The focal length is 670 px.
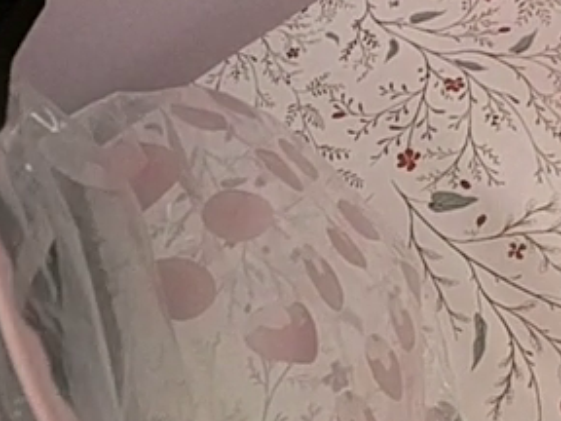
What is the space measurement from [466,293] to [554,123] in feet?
0.460

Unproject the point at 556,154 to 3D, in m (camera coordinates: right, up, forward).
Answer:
(0.182, 0.040, 0.416)

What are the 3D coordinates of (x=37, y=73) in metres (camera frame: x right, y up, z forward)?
(-0.234, 0.140, 0.617)

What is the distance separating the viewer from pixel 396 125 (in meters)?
0.490

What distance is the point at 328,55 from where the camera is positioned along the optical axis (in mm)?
568

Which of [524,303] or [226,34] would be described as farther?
[226,34]

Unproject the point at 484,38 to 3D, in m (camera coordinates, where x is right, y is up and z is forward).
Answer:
(0.163, 0.137, 0.504)

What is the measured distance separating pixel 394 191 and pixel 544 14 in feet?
0.659

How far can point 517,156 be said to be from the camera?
42.8 cm

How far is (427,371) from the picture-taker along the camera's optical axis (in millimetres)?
369

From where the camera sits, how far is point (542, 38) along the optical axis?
0.478 m

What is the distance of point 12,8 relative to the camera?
131 mm

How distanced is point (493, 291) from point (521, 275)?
0.063ft

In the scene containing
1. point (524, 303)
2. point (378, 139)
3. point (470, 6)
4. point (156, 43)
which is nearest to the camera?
point (524, 303)

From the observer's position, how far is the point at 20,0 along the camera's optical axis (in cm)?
13.5

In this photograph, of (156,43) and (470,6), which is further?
(156,43)

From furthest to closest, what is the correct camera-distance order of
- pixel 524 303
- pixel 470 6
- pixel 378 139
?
pixel 470 6 → pixel 378 139 → pixel 524 303

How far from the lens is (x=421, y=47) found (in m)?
0.526

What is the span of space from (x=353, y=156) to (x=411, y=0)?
178mm

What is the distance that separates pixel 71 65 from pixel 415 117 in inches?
13.42

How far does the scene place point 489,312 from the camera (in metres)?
0.374

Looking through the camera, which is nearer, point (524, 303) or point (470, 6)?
point (524, 303)

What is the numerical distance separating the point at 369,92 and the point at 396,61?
0.126 ft
